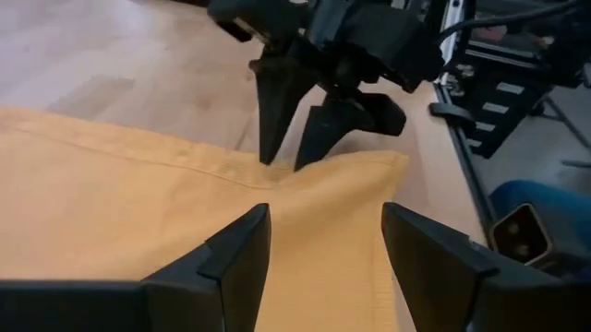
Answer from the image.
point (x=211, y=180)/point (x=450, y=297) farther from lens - Point (x=211, y=180)
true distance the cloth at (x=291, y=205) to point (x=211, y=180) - 7.5 centimeters
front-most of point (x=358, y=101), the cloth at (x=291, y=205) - The cloth at (x=291, y=205)
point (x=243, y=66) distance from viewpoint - 39.8 centimeters
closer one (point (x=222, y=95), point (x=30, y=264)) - Point (x=30, y=264)
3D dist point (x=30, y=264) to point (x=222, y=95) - 22.8 centimeters
